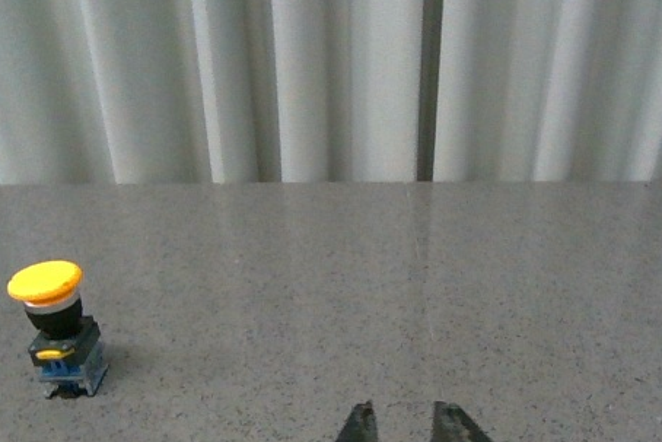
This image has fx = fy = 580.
How far is it from the fingertips to the yellow button @ 43,283, in cm? Answer in a sentence. Answer: The yellow button @ 43,283 sits 27.5 centimetres from the gripper's fingertips.
